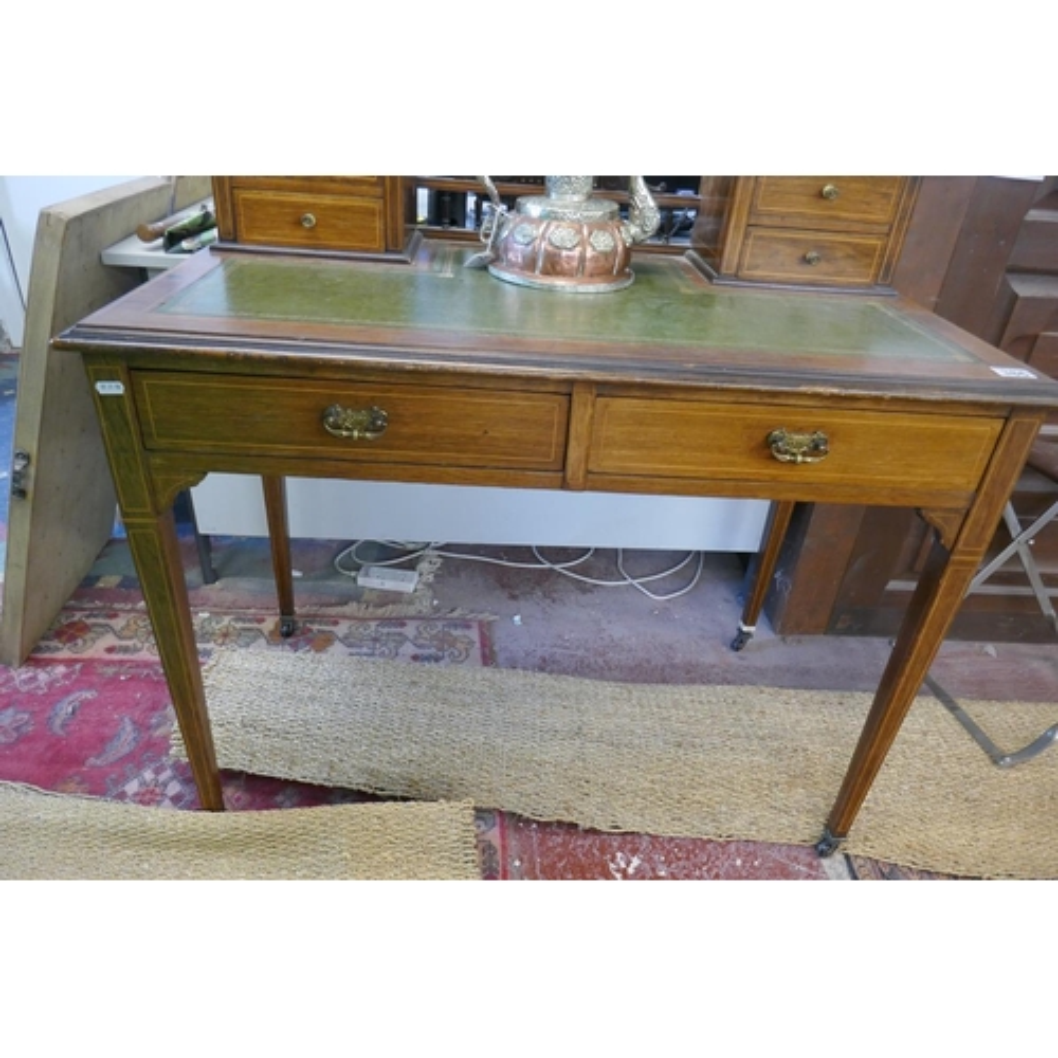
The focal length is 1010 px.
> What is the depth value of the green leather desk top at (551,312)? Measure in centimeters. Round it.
approximately 109cm
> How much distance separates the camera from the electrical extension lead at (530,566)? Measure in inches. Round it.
approximately 74in
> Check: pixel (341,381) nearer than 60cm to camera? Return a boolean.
false
